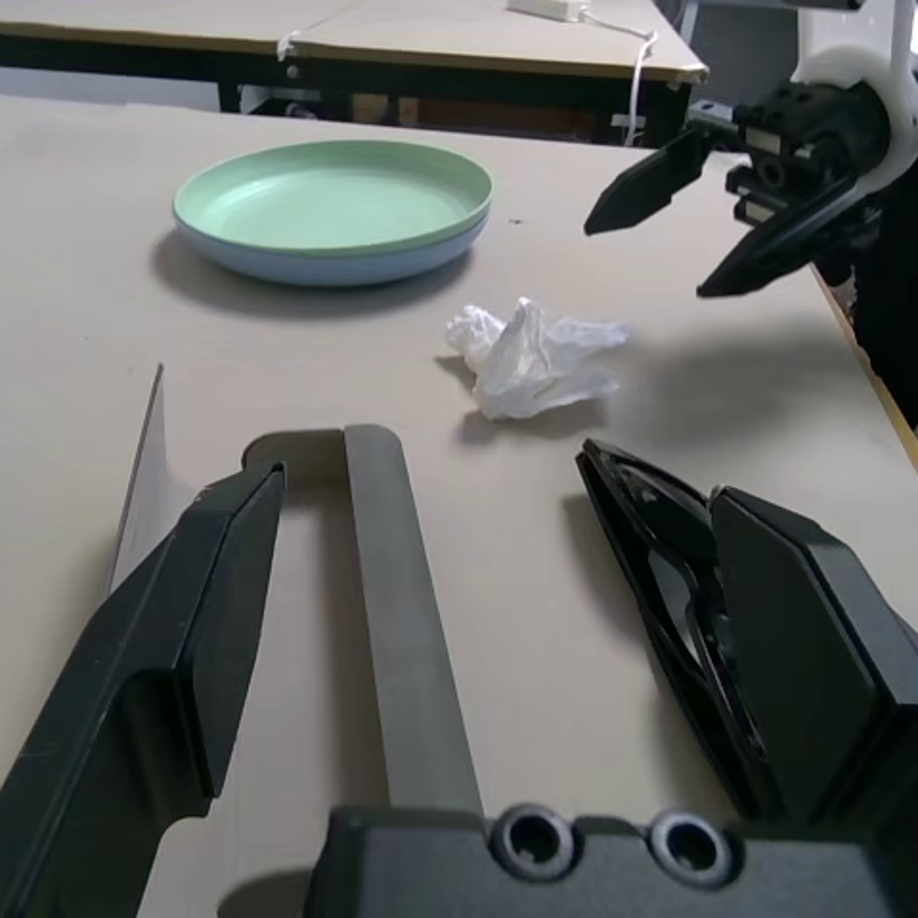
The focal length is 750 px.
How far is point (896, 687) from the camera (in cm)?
7.7
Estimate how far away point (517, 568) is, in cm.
25.9
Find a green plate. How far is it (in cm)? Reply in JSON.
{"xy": [331, 196], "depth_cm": 50.9}
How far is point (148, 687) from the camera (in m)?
0.078
